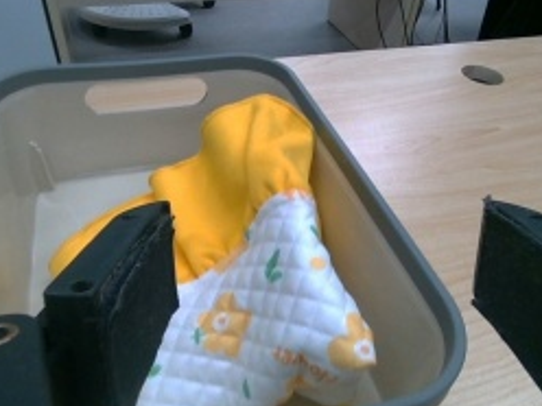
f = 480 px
Operator: Is the camera more than 400 mm away from the cloth located at (252,271)?
A. No
B. Yes
Robot: A
Operator: Not the pixel distance, the real one: how far is the cloth located at (252,271) from the surface at (208,84)?
A. 170 mm
B. 319 mm
C. 91 mm
Robot: A
Operator: Depth comparison between the surface at (374,332) and the surface at (296,365): which is farther?
A. the surface at (374,332)
B. the surface at (296,365)
Robot: A
Operator: Determine the distance from the surface at (403,188) to the surface at (335,158).
A. 292 mm
B. 1387 mm
C. 134 mm
D. 637 mm
Robot: C
Operator: Estimate the distance between the camera and the surface at (101,132).
A. 678 mm
B. 342 mm
Robot: B
Operator: Can you measure the surface at (101,132) to the surface at (374,332)?
A. 461 mm
B. 233 mm
Robot: B
Operator: Straight-line distance, the surface at (296,365) to the surface at (92,343)?
A. 279 mm
B. 139 mm
C. 563 mm
D. 1134 mm
Robot: B
Operator: Camera-to-surface at (208,84) range?
A. 344 mm
B. 646 mm
C. 183 mm
Robot: A
